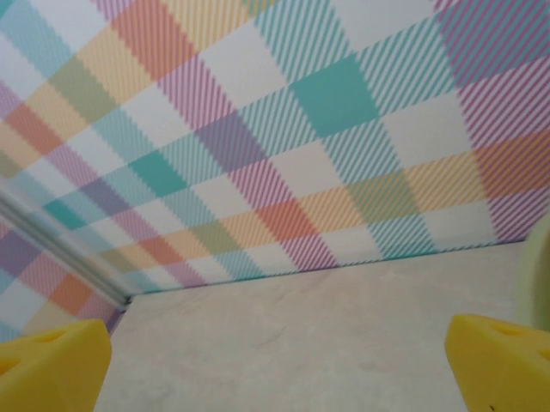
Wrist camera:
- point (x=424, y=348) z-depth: 445 mm
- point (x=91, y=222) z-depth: 787 mm
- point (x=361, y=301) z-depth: 549 mm
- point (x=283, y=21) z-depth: 379 mm
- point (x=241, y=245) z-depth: 691 mm
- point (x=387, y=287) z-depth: 544 mm
